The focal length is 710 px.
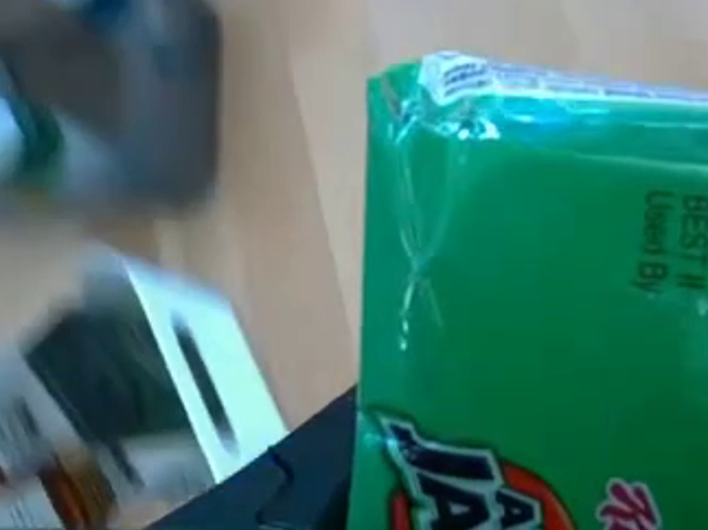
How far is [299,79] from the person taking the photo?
372 mm

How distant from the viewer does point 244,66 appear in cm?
38.5

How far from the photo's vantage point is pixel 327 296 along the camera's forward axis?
0.350m

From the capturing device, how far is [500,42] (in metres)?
0.335

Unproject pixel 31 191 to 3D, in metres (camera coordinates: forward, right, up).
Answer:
(0.349, -0.148, 0.034)

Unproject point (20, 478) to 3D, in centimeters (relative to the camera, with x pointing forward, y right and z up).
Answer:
(33.0, -14.5, -9.4)

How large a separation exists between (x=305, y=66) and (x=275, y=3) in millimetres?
42

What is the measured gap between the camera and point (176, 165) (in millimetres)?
346

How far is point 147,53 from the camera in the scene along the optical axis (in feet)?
1.088

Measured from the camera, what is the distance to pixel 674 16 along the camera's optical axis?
30.6 centimetres

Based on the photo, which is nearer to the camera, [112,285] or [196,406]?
[196,406]

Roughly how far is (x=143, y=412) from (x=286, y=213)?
0.125 m

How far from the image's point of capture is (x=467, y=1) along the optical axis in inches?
13.53

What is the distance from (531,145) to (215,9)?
14.69 inches

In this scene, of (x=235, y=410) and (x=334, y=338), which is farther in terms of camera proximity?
(x=334, y=338)

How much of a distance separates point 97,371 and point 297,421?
100 mm

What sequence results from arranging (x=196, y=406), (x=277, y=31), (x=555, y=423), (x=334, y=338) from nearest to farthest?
(x=555, y=423) < (x=196, y=406) < (x=334, y=338) < (x=277, y=31)

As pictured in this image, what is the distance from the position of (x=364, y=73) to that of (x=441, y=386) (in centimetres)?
31.9

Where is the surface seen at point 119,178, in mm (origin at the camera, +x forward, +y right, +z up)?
(332, -103, 39)

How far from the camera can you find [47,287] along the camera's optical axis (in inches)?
16.21

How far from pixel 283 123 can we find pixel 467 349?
1.074ft

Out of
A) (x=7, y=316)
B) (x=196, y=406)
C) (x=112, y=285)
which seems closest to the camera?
(x=196, y=406)

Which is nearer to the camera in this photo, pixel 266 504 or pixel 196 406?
pixel 266 504
